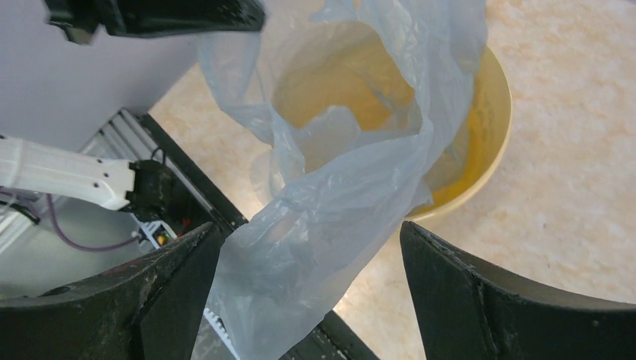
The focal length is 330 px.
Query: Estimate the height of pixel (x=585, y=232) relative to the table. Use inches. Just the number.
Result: 0.0
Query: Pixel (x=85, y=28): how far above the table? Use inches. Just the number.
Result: 16.8
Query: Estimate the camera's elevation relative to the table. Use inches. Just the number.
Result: 20.7
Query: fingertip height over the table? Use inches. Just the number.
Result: 15.1
